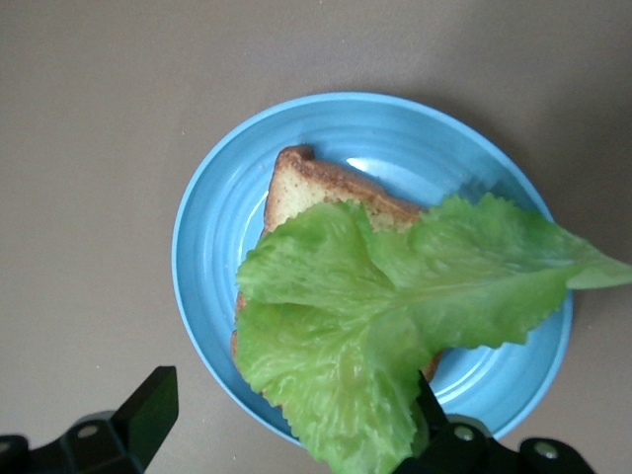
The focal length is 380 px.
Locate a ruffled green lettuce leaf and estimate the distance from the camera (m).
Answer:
(395, 295), 0.132 m

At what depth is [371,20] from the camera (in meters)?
0.173

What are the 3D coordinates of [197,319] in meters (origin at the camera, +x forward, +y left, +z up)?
(0.221, 0.070, -0.047)

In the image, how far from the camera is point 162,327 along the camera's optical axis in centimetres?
27.2

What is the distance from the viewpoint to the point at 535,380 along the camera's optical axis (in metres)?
0.168

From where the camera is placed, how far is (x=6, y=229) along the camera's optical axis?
299 mm

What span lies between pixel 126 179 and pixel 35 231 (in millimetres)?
108

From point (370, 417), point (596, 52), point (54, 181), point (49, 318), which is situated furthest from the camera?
point (49, 318)

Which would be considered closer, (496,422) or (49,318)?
(496,422)

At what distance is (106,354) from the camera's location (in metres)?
0.302

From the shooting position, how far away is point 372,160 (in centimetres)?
18.0

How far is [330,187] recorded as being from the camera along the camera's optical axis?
0.170m

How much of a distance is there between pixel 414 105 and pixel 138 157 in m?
0.174

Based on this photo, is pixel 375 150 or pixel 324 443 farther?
pixel 375 150

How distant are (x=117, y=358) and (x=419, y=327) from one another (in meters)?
0.266

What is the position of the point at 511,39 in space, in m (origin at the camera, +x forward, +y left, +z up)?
(0.158, -0.081, 0.083)

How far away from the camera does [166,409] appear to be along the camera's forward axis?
139 millimetres

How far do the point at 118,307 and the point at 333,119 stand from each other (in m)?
0.218
